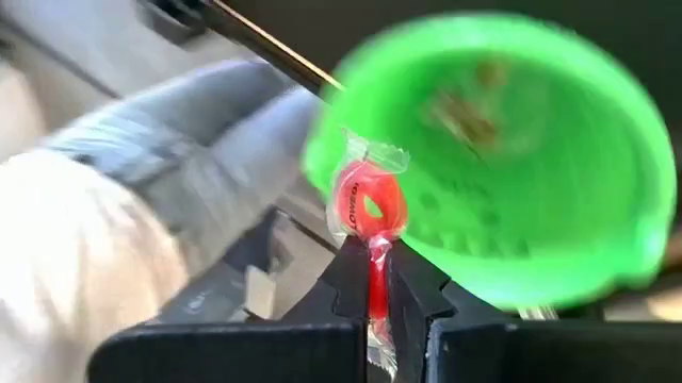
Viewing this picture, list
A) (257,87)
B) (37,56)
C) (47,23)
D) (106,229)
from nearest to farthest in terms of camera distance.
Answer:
(106,229), (257,87), (47,23), (37,56)

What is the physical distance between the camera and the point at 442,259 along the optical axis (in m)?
0.244

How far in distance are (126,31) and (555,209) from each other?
180.6cm

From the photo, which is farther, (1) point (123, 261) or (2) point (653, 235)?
(1) point (123, 261)

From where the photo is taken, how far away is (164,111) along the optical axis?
1.990 ft

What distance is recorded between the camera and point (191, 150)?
23.28 inches

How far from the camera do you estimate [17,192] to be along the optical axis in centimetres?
42.8

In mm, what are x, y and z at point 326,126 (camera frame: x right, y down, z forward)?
(-12, -35, 185)

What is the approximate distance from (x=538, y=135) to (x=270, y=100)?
62.6 cm

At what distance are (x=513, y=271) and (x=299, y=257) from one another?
121.2cm

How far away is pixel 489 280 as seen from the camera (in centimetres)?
22.3

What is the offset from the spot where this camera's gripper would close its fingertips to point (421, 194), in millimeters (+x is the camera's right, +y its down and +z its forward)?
(47, -16, 161)

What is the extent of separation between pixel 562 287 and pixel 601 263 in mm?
28

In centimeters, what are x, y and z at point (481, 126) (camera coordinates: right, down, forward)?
(10.4, -5.1, 27.0)

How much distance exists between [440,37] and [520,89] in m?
0.143

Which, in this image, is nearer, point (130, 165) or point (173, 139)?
point (130, 165)

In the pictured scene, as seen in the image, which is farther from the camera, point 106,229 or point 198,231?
point 198,231

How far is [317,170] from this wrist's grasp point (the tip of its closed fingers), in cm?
9.9

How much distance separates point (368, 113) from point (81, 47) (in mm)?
2093

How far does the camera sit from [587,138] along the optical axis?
215 millimetres

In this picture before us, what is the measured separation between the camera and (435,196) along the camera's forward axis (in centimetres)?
27.2

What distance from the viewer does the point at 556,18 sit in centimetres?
21.8

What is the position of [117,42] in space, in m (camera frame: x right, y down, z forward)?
(-1.040, -0.674, 1.539)

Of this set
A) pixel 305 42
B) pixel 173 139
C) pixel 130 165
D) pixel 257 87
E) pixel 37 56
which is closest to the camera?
pixel 305 42

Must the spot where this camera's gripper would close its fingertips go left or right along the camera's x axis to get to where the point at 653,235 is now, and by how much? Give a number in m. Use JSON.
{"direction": "right", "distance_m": 0.117}

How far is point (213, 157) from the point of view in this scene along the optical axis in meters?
0.611

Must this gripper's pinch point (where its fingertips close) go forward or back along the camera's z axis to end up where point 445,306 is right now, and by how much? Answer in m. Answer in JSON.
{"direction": "back", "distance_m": 0.047}
